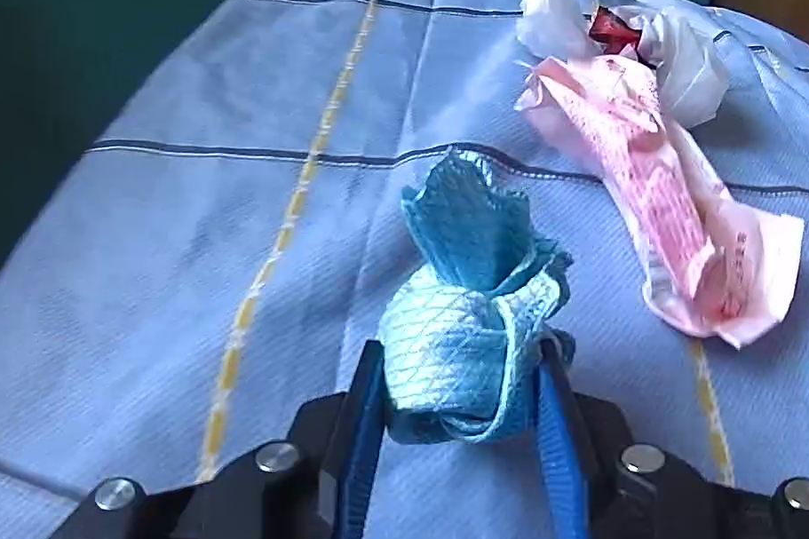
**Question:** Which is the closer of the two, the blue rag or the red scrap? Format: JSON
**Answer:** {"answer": "blue rag"}

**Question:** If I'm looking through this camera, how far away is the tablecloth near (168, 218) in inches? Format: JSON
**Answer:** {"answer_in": 8.0}

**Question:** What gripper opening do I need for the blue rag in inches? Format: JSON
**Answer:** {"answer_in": 1.4}

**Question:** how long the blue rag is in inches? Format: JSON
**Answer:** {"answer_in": 2.2}

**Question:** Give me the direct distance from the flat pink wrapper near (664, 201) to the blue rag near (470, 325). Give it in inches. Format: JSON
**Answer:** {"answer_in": 3.2}

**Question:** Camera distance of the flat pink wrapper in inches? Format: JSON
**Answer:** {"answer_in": 6.3}

